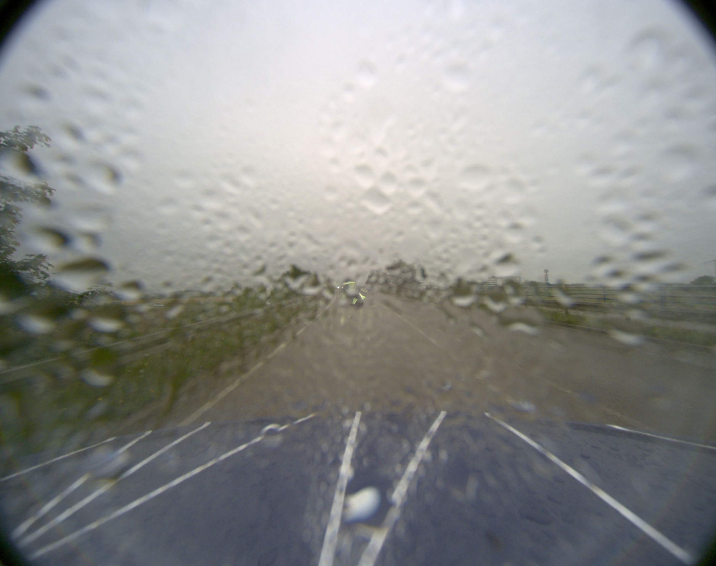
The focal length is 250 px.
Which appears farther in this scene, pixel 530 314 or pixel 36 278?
pixel 530 314

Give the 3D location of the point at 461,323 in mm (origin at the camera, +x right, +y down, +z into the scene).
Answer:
(4118, 1507, 10142)

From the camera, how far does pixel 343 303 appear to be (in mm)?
17990

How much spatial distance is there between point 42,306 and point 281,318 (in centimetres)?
590

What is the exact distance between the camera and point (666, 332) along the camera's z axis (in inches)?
276

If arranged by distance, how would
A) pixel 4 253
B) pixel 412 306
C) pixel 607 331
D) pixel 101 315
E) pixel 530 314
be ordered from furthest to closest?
1. pixel 412 306
2. pixel 530 314
3. pixel 607 331
4. pixel 101 315
5. pixel 4 253

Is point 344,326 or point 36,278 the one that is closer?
point 36,278

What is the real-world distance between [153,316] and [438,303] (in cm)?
8933

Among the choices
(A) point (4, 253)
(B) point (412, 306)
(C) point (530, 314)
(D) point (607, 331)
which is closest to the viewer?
(A) point (4, 253)

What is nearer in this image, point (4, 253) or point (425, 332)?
point (4, 253)

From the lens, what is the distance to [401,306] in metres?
16.8

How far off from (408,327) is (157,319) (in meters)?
85.0

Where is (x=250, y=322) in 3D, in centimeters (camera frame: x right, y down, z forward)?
(-298, 100, 692)

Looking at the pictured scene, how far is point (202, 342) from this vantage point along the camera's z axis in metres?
4.73

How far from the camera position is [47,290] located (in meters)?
5.64

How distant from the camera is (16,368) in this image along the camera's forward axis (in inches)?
174

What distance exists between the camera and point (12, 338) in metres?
5.75

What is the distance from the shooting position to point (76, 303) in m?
5.85

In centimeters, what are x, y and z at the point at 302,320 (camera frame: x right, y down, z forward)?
(-246, 149, 1093)

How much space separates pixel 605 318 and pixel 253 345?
35.9ft

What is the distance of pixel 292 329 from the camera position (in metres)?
9.20

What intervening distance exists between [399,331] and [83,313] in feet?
27.2

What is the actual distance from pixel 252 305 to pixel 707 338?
17.3 metres
